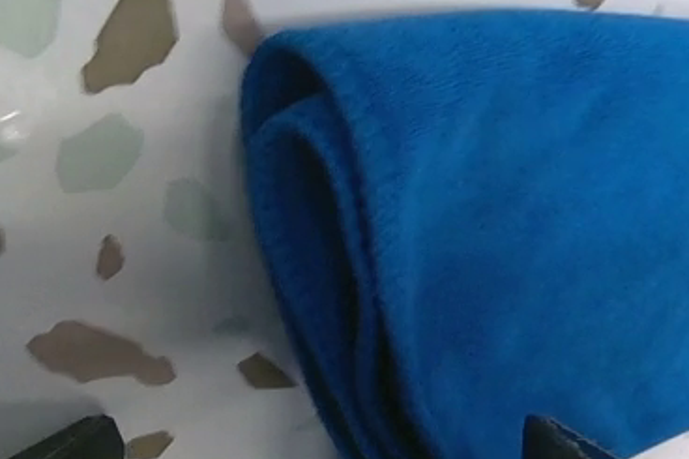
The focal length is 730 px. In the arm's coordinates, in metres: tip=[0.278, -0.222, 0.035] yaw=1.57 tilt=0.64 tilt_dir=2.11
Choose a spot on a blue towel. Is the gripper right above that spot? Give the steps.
Blue towel: at (600, 223)
Where the gripper would land: (316, 430)
Error right in the picture ~ 0.093 m
Error up in the picture ~ 0.020 m
Picture right, in the arm's axes = (cos(yaw), sin(yaw)) = (cos(1.57), sin(1.57)) = (0.001, 1.000)
Picture up, in the arm's axes = (-sin(yaw), cos(yaw)) = (-1.000, 0.001)
Move = error right * picture right + error up * picture up = 0.093 * (0.001, 1.000) + 0.020 * (-1.000, 0.001) = (-0.020, 0.093) m
Target = tip + move = (0.278, -0.222) + (-0.020, 0.093) = (0.258, -0.129) m
Distance to move = sqrt((-0.020)**2 + 0.093**2) = 0.095 m
Lined up (within 0.02 m)? 0.095 >= 0.02, so no
